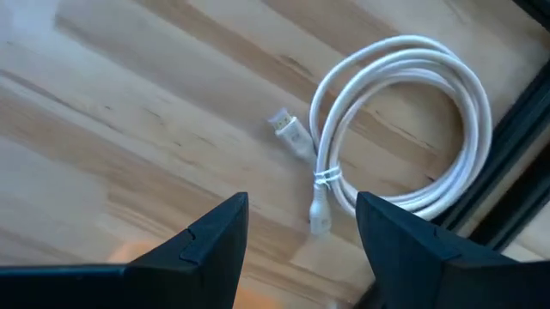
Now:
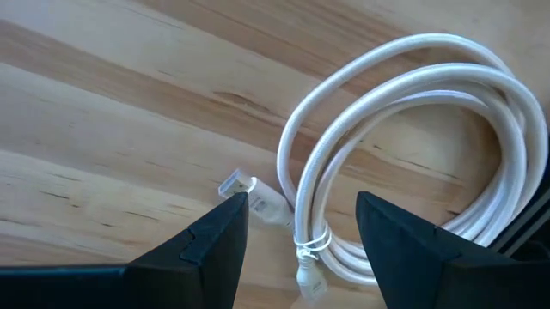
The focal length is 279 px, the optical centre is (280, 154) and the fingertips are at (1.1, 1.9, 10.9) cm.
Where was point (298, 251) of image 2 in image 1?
[316, 182]
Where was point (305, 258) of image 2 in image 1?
[320, 188]
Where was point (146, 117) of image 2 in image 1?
[231, 64]
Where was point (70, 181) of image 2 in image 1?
[164, 102]
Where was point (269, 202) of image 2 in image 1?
[302, 136]
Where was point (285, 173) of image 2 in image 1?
[315, 121]
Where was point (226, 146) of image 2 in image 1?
[278, 93]
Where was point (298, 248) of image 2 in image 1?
[317, 178]
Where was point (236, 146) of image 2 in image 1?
[285, 94]
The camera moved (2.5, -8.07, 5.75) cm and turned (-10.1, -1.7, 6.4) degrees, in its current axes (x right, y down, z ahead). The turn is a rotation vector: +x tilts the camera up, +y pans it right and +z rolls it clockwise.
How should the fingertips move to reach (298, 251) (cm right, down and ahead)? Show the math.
In image 1: (316, 182)
Lens distortion: small
Corrected for the turn = (316, 182) rotated by (10.1, 1.7, -6.4) degrees = (325, 128)
Shift in y = 128 - 251 = -123 px
Pixels from centre = 128 - 154 = -26 px
Depth = (focal length * move down - pixels from centre * move ahead) / shift = (279 * (-8.07) - (-26) * 5.75) / (-123) = (-2251.53 - (-149.5)) / (-123) = -2102.03 / (-123) = 17.1 cm
Right of the camera = (x - centre x) * depth / focal length = (298 - 280) * 17.1 / 279 = 1.1 cm
Down from the camera = (y - centre y) * depth / focal length = (251 - 154) * 17.1 / 279 = 5.9 cm
From the fingertips = (right, down, depth) - fingertips = (1.1, 5.9, 17.1) - (1.1, 1.9, 10.9) = (0.0, 4.0, 6.2) cm
Would closing now pinch that exact spot? no
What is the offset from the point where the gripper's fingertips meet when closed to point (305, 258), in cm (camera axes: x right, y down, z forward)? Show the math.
In image 1: (320, 188)
Lens distortion: small
Corrected for the turn = (320, 188) rotated by (10.1, 1.7, -6.4) degrees = (329, 134)
Shift in y = 134 - 258 = -124 px
Pixels from centre = 134 - 154 = -20 px
Depth = (focal length * move down - pixels from centre * move ahead) / shift = (279 * (-8.07) - (-20) * 5.75) / (-124) = (-2251.53 - (-115)) / (-124) = -2136.53 / (-124) = 17.2 cm
Right of the camera = (x - centre x) * depth / focal length = (305 - 280) * 17.2 / 279 = 1.5 cm
Down from the camera = (y - centre y) * depth / focal length = (258 - 154) * 17.2 / 279 = 6.4 cm
From the fingertips = (right, down, depth) - fingertips = (1.5, 6.4, 17.2) - (1.1, 1.9, 10.9) = (0.4, 4.5, 6.3) cm
Would closing now pinch that exact spot? no
